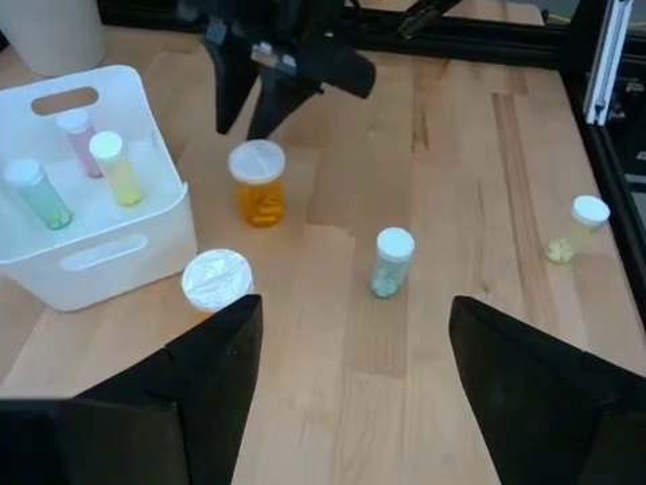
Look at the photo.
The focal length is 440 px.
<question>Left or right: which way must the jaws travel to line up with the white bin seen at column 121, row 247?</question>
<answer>In this image, the white bin seen at column 121, row 247 sits on the gripper's left.</answer>
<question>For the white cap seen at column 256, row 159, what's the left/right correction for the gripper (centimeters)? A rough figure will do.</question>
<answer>Taken left-right from the claw, the white cap seen at column 256, row 159 is located 6 cm to the left.</answer>
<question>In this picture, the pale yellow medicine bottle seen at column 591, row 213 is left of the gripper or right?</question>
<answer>Relative to the end effector, the pale yellow medicine bottle seen at column 591, row 213 falls on the right.</answer>
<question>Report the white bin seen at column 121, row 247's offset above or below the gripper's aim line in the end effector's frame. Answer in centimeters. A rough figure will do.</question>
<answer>The up/down move of the end effector in its own frame that lines it up with the white bin seen at column 121, row 247 is 5 cm down.</answer>
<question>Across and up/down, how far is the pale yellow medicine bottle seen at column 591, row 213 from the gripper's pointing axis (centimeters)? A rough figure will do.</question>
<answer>The alignment correction needed for the pale yellow medicine bottle seen at column 591, row 213 in gripper coordinates is 20 cm to the right and 3 cm down.</answer>
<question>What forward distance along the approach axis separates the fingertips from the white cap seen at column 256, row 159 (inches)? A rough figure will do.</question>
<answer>Looking down the gripper's axis, the fingertips are behind the white cap seen at column 256, row 159 by 10 in.</answer>
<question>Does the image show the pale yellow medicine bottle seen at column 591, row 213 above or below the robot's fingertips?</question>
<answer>In the image, the pale yellow medicine bottle seen at column 591, row 213 is above the robot's fingertips.</answer>
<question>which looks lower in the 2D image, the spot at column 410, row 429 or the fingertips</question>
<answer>In the 2D image, the spot at column 410, row 429 appears lower than the fingertips.</answer>
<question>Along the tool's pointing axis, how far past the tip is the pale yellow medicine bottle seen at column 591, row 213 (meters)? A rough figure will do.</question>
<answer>Depth-wise, along the approach, the pale yellow medicine bottle seen at column 591, row 213 lies in front of the fingers by 0.23 m.</answer>
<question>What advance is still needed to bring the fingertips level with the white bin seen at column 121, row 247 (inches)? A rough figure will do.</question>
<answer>The axial distance from the jaws to the white bin seen at column 121, row 247 is 7 in.</answer>
